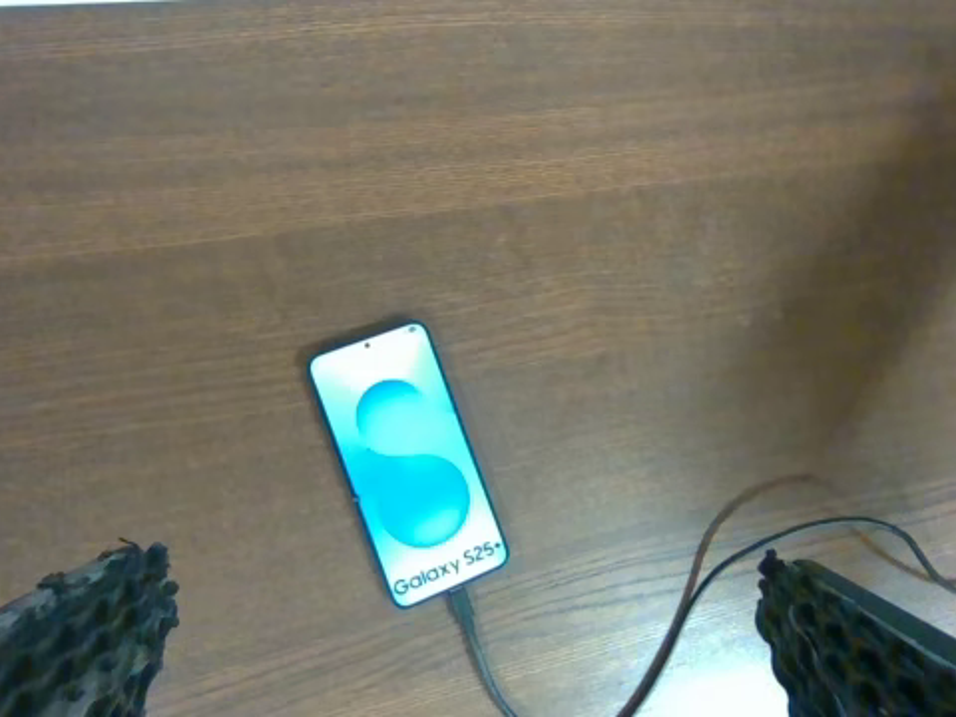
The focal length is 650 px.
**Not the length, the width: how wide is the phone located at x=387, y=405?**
About 7.3 cm

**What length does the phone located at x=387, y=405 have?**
About 15.7 cm

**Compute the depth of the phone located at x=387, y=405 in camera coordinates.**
About 38.4 cm

